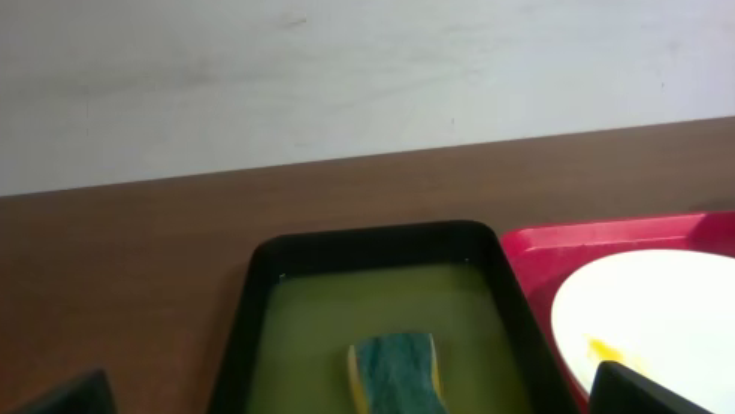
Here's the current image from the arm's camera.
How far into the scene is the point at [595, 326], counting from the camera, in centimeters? Roughly 32.7 centimeters
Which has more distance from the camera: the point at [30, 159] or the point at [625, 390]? The point at [30, 159]
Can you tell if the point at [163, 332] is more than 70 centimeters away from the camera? No
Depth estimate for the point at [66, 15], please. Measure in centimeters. Roughly 52.8 centimeters
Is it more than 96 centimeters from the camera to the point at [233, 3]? No
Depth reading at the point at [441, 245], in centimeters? Roughly 39.6 centimeters
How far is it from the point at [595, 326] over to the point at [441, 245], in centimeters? Roughly 12.6 centimeters
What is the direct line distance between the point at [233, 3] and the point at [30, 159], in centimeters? Roughly 32.9 centimeters
